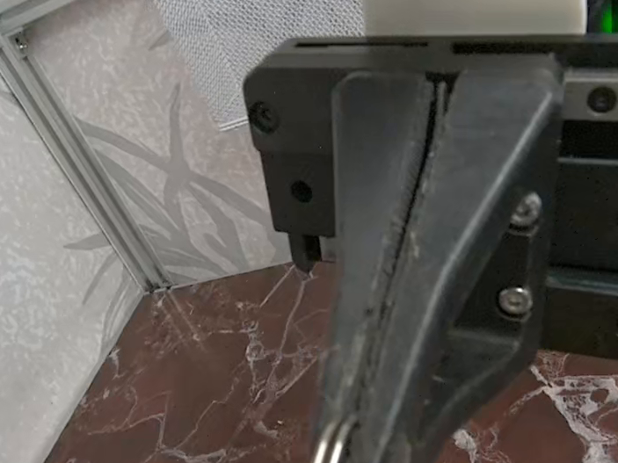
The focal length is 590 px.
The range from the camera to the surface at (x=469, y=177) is 4.1 inches.
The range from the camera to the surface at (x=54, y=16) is 28.7 inches.
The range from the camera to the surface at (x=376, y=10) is 5.6 inches.
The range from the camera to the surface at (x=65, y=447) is 25.2 inches.
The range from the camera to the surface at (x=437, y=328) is 3.7 inches.
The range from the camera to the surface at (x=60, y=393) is 28.2 inches.
